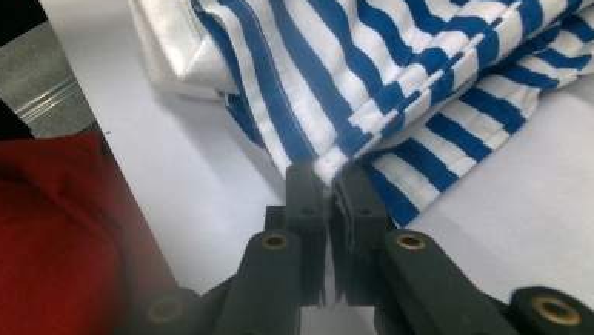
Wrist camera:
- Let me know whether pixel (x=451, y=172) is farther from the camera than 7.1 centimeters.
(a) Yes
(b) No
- (a)
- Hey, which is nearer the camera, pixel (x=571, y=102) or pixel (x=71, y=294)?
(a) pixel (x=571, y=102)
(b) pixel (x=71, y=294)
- (a)
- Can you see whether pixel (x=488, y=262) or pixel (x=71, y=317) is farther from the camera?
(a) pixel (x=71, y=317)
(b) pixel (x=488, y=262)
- (a)
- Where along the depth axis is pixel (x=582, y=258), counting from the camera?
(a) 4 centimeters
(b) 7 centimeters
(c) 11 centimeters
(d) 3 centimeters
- (c)
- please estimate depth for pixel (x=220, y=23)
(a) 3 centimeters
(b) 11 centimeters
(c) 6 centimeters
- (b)
